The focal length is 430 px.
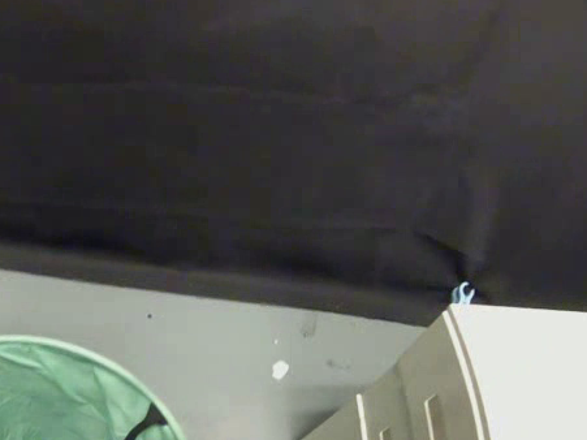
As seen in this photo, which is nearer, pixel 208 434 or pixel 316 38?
pixel 316 38

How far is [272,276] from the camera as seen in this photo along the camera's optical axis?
115.5cm

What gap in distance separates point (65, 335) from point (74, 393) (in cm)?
58.9

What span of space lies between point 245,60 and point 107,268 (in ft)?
2.49

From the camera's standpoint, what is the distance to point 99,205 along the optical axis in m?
0.90

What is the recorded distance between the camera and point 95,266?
1058mm

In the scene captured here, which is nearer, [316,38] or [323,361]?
[316,38]

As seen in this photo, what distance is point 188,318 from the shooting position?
1.08 metres

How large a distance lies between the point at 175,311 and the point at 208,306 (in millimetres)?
100

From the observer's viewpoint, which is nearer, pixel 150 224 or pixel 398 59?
pixel 398 59

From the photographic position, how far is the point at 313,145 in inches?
33.63

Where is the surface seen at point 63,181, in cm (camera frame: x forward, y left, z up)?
(83.9, 50.6, 11.7)

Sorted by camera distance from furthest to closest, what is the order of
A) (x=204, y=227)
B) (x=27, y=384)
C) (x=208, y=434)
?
(x=204, y=227) → (x=208, y=434) → (x=27, y=384)

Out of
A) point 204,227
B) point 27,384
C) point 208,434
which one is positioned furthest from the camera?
point 204,227

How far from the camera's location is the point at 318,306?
1.23 meters

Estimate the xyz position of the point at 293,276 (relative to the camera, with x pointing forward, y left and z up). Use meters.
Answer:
(1.165, -0.001, -0.176)

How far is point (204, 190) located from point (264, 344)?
1.637 feet

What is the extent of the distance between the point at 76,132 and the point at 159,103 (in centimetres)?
19.0

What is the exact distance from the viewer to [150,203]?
919mm

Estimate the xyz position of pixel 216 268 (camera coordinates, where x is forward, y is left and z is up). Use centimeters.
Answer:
(110.5, 20.8, -15.0)

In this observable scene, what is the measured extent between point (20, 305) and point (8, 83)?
71.8cm

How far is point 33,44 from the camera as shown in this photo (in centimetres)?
60.2

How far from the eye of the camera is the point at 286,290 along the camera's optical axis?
119.1cm
